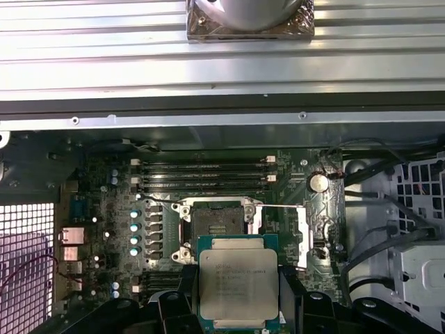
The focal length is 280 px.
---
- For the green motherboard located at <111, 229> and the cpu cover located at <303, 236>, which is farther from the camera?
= green motherboard
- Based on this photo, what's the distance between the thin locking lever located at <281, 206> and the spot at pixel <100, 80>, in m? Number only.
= 0.268
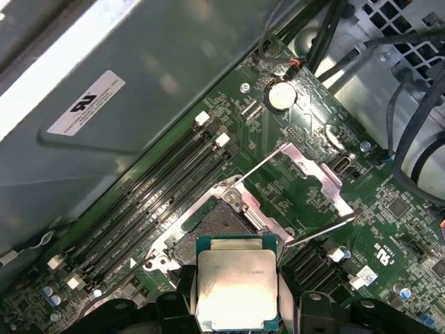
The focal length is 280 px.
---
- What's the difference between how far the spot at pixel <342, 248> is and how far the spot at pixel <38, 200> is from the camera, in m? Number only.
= 0.074
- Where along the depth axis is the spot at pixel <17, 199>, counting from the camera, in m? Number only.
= 0.117
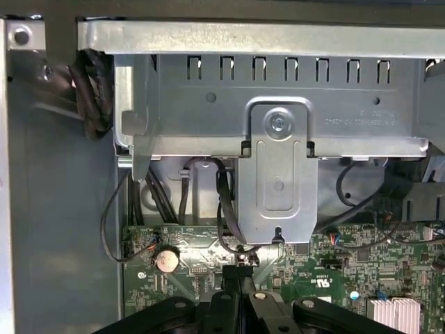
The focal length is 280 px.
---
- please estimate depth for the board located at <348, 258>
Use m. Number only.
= 0.255
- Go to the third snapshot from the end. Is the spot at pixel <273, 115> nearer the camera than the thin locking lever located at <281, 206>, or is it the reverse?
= spot at pixel <273, 115>
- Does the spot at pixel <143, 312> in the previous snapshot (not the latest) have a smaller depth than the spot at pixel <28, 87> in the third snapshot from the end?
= Yes.
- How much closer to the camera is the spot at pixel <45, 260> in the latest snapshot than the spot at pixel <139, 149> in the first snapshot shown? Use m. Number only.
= 0.172
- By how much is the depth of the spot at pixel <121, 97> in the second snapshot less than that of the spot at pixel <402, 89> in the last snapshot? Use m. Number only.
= 0.052
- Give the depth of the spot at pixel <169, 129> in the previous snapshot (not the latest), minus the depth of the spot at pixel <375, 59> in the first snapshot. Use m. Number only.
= -0.128
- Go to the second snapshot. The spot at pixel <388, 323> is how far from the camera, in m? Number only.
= 0.093
